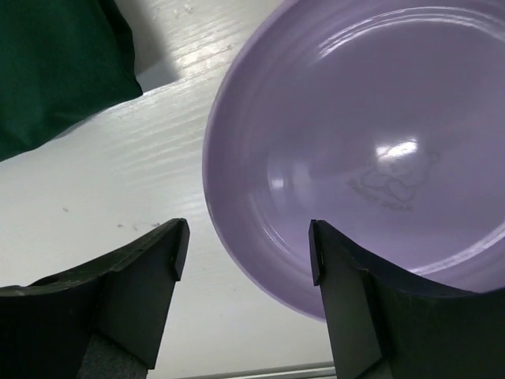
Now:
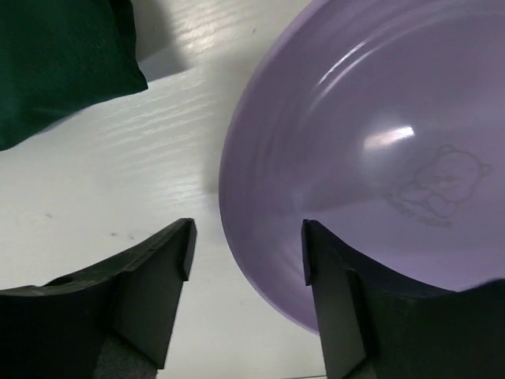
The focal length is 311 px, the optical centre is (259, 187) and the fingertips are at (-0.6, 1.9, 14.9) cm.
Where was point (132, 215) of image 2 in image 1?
[136, 207]
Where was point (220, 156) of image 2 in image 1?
[202, 148]
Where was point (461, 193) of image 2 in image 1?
[415, 179]
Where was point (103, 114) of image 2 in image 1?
[110, 118]
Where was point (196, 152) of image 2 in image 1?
[188, 150]
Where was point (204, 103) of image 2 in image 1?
[193, 107]
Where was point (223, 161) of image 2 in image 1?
[205, 151]
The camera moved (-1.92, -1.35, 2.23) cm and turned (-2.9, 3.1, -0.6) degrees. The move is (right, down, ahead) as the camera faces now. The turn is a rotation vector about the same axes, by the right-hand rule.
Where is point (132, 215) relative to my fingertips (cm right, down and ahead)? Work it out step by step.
Same point in image 1: (136, 207)
Lens distortion: small
With the camera's turn undone = (136, 207) rotated by (2.9, -3.1, 0.6) degrees = (116, 190)
Disparity in y = 190 − 215 = -25 px
Pixels from centre = 190 − 187 = 3 px
Depth = (focal length × move down − pixels from centre × move ahead) / disparity = (311 × (-1.35) − 3 × 2.23) / (-25) = (-419.85 − 6.69) / (-25) = -426.54 / (-25) = 17.1 cm
Right of the camera = (x − centre x) × depth / focal length = (132 − 259) × 17.1 / 311 = -7.0 cm
Down from the camera = (y − centre y) × depth / focal length = (215 − 187) × 17.1 / 311 = 1.5 cm
From the fingertips = (right, down, depth) − fingertips = (-7.0, 1.5, 17.1) − (-0.6, 1.9, 14.9) = (-6.4, -0.4, 2.2) cm
Between the fingers? no
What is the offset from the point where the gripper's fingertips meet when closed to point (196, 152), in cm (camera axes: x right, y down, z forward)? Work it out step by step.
Same point in image 1: (188, 150)
Lens distortion: small
With the camera's turn undone = (188, 150) rotated by (2.9, -3.1, 0.6) degrees = (170, 132)
Disparity in x = 170 − 196 = -26 px
Pixels from centre = 170 − 259 = -89 px
Depth = (focal length × move right − pixels from centre × move ahead) / disparity = (311 × (-1.92) − (-89) × 2.23) / (-26) = (-597.12 − (-198.47)) / (-26) = -398.65 / (-26) = 15.3 cm
Right of the camera = (x − centre x) × depth / focal length = (196 − 259) × 15.3 / 311 = -3.1 cm
Down from the camera = (y − centre y) × depth / focal length = (152 − 187) × 15.3 / 311 = -1.7 cm
From the fingertips = (right, down, depth) − fingertips = (-3.1, -1.7, 15.3) − (-0.6, 1.9, 14.9) = (-2.5, -3.6, 0.4) cm
Between the fingers? no
